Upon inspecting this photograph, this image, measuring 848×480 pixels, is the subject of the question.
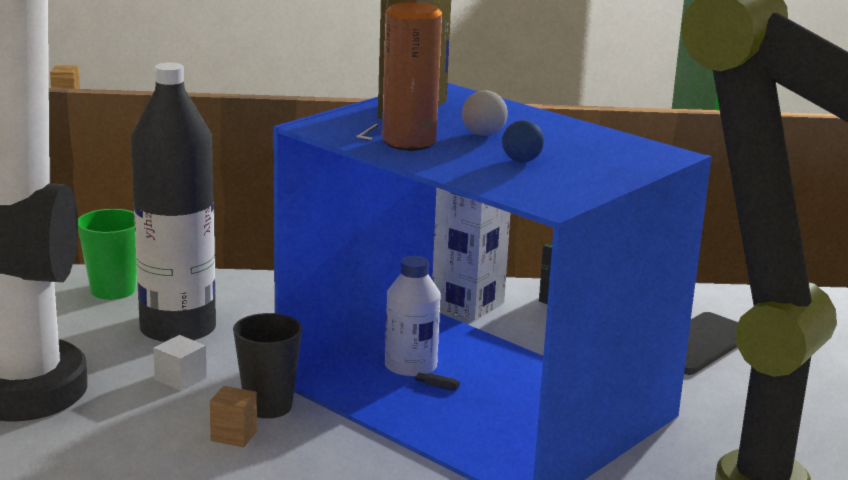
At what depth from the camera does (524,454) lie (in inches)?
53.74

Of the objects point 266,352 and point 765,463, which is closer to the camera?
point 765,463

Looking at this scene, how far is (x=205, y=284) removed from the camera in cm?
156.2

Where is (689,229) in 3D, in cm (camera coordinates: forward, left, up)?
(135.4, -26.0, 1.0)

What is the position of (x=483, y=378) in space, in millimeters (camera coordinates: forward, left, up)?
(1506, -65, -151)

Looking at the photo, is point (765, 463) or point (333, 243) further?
point (333, 243)

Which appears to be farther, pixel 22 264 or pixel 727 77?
pixel 22 264

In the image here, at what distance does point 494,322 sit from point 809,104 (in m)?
3.426

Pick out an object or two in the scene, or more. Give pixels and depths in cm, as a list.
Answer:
- bottle (173,213): 150.7 cm
- cup (268,360): 138.5 cm

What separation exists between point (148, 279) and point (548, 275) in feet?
1.577

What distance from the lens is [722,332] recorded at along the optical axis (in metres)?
1.628

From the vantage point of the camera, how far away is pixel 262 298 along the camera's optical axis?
168.4 centimetres

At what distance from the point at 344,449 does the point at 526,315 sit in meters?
0.379

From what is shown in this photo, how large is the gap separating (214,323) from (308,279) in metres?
0.181

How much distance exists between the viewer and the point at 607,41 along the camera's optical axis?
15.042 feet

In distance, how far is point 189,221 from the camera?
151.7 centimetres

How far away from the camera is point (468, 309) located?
64.92 inches

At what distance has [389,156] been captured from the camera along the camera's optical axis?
130.9 cm
